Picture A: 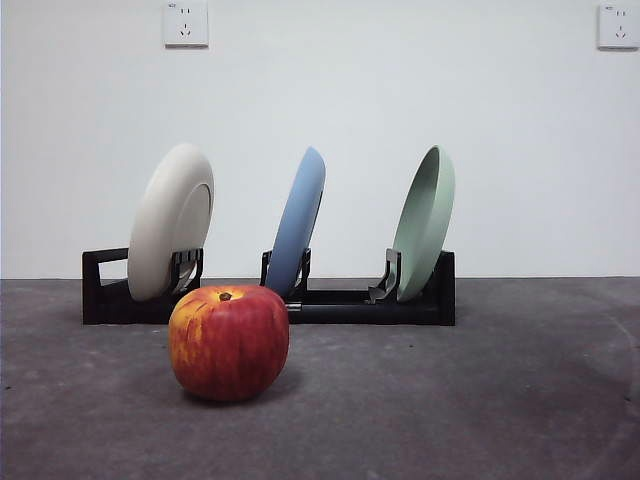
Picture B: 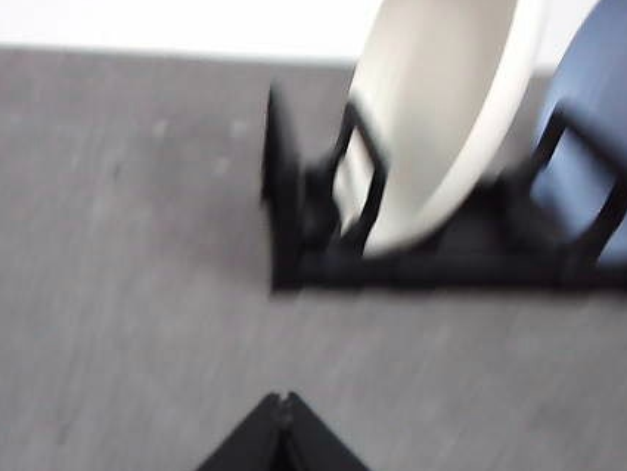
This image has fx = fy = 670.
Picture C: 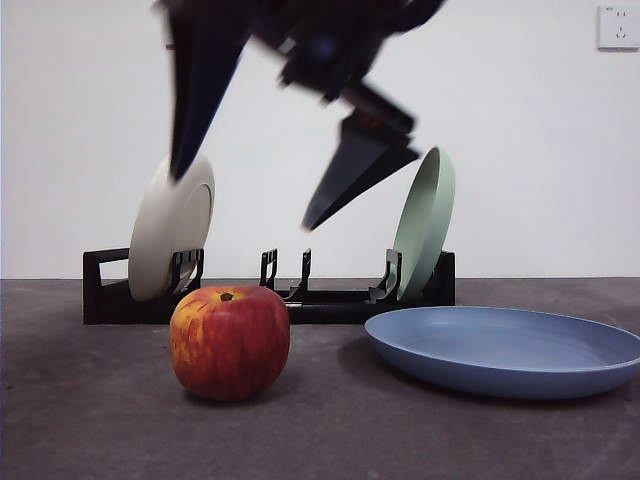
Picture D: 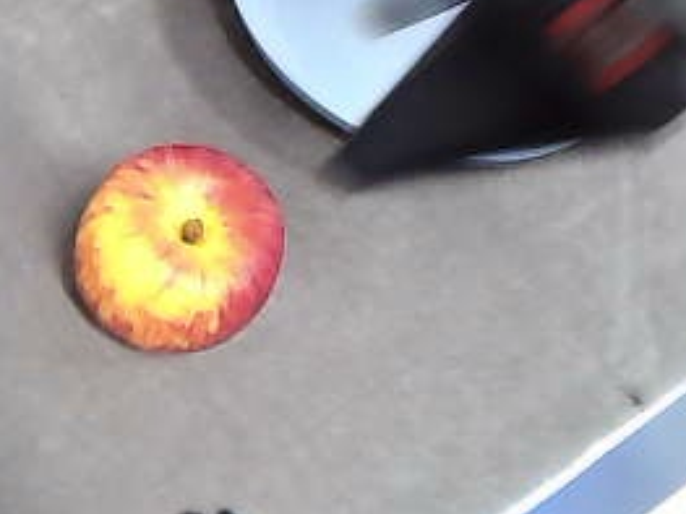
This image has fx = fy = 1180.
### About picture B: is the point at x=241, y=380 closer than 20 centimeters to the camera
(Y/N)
N

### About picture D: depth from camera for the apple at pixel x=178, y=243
About 43 centimeters

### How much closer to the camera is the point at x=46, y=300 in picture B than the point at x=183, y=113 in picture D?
16 centimeters

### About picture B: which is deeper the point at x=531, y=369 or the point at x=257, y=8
The point at x=257, y=8

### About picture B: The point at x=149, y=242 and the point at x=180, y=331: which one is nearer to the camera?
The point at x=180, y=331

